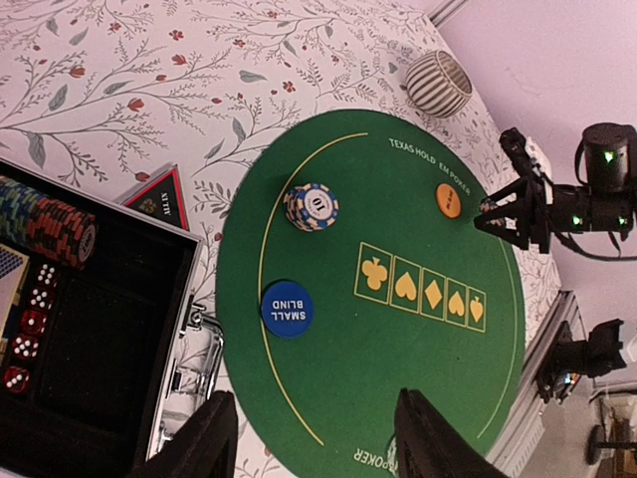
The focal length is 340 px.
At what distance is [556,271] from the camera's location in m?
0.609

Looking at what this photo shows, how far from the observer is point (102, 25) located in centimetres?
26.2

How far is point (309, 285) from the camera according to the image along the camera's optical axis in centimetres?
29.9

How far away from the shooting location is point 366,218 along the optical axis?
14.03 inches

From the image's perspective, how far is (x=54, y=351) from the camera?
176mm

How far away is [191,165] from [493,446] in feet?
1.658

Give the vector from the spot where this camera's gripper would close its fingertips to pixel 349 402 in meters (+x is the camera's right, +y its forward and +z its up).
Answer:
(0.031, 0.190, -0.102)

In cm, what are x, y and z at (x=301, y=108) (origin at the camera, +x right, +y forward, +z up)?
(-1.7, 35.9, 14.1)

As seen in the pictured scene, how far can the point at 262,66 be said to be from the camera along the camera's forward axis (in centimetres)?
35.1

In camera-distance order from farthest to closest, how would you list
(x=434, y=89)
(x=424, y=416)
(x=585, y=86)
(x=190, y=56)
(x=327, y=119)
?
(x=585, y=86) > (x=434, y=89) > (x=327, y=119) > (x=190, y=56) > (x=424, y=416)

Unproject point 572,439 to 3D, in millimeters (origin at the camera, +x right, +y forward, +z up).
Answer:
(562, 499, -448)

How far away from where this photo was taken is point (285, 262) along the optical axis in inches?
11.58

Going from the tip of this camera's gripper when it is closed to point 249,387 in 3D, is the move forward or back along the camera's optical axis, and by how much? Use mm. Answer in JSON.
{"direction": "forward", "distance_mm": 152}

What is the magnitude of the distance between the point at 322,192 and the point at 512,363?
391 millimetres

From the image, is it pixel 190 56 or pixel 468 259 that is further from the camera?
pixel 468 259

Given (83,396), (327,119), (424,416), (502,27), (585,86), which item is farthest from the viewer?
(502,27)

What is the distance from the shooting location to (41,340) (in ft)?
0.555

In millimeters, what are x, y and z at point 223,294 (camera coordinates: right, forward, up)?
(-73, 259, -47)

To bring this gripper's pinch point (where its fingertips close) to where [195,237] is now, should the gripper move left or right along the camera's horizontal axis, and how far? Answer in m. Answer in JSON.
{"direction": "left", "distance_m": 0.086}

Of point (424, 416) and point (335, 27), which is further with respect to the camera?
point (335, 27)

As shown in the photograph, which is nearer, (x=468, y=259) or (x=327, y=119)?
(x=327, y=119)

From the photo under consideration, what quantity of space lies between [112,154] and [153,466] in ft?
0.852

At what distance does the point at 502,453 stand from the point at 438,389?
0.195 metres

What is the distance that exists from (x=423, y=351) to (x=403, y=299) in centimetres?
6.4

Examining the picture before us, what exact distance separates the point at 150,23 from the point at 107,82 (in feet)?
0.323

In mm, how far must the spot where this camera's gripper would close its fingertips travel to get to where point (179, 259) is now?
160

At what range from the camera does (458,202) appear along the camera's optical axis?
1.469 feet
